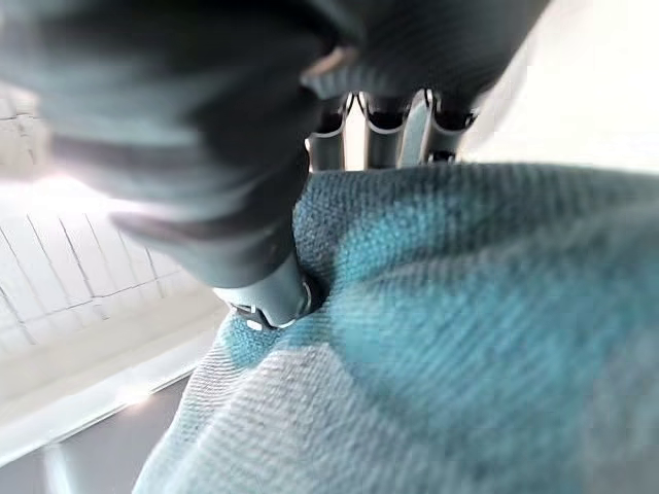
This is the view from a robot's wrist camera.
Q1. For the log: distance between the surface at (x=411, y=190) and the surface at (x=417, y=341) (cm)? Leave out the unit.
A1. 3.7

Q2. I'd like the distance from the camera to the surface at (x=386, y=342). (in cm) Leave out the unit.
A2. 6.8

Q3. How far does the camera sit from the surface at (x=384, y=356) (cm)? Leave out the unit.
A3. 6.7

Q4. Let me know the depth of the surface at (x=285, y=410). (in cm) Leave out the unit.
A4. 7.3

Q5. Please report the distance between the lens and the surface at (x=411, y=190). (in cm) Leave out the unit.
A5. 7.9

Q6. Say the depth of the surface at (x=492, y=45). (in cm) Leave out the unit.
A6. 6.3

Q7. Any idea how far the surface at (x=184, y=260) is from the surface at (x=386, y=342) (cm)? Leave out the unit.
A7. 4.7

